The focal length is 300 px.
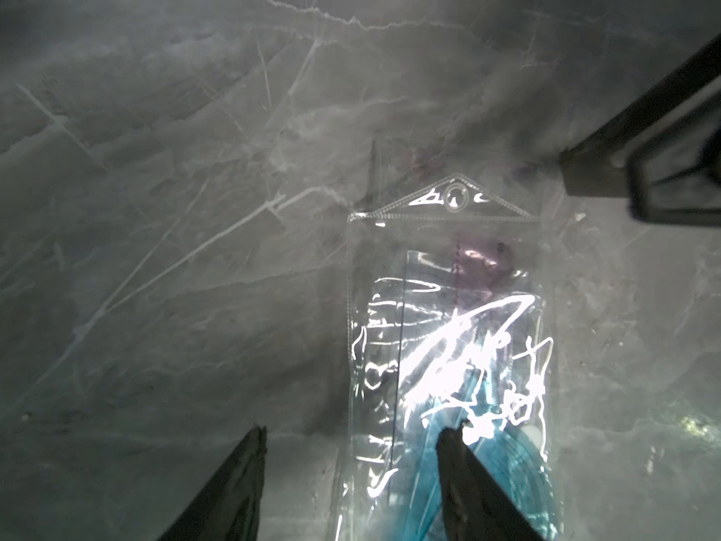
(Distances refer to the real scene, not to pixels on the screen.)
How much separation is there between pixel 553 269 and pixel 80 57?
0.764 ft

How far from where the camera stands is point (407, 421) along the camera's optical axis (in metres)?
0.132

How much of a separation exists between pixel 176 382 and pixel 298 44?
15.2cm

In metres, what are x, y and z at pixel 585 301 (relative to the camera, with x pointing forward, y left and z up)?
(0.147, -0.109, -0.014)

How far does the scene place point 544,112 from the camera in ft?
0.506

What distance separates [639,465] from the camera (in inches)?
5.62

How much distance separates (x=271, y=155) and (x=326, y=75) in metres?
0.045

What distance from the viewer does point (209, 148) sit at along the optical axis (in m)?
0.134

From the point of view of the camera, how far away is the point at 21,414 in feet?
0.381

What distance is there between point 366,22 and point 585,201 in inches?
5.36

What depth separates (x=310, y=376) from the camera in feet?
0.425

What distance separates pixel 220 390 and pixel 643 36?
10.66 inches

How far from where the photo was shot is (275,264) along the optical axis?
132mm

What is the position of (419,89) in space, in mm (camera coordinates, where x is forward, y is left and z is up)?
(148, -28, 82)

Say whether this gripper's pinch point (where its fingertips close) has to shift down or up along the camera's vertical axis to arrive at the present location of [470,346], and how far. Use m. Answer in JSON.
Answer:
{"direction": "up", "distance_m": 0.019}

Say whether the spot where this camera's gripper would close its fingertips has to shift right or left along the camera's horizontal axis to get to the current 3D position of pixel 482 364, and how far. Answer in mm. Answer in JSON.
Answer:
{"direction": "right", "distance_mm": 56}

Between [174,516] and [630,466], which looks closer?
[174,516]

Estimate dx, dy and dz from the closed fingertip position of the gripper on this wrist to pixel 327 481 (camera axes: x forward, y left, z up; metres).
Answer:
(0.032, 0.013, -0.032)

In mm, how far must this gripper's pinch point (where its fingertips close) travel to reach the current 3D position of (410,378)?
46

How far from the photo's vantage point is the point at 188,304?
4.99 inches

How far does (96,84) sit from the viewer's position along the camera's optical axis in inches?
5.13

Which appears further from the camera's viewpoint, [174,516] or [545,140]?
[545,140]

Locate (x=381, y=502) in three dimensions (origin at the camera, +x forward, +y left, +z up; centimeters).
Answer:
(12.8, -0.9, -9.2)

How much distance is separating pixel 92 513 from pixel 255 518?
0.084m
